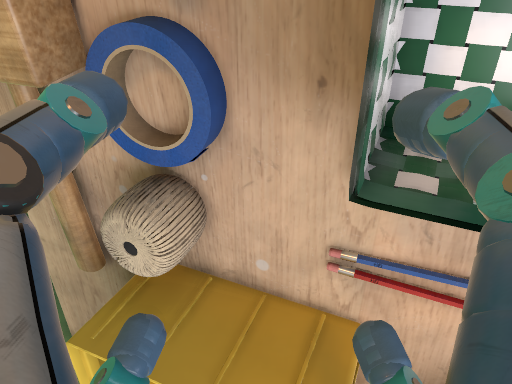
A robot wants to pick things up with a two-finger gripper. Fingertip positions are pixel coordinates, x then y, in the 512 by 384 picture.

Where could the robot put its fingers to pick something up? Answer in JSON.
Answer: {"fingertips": [[117, 188], [192, 261]]}

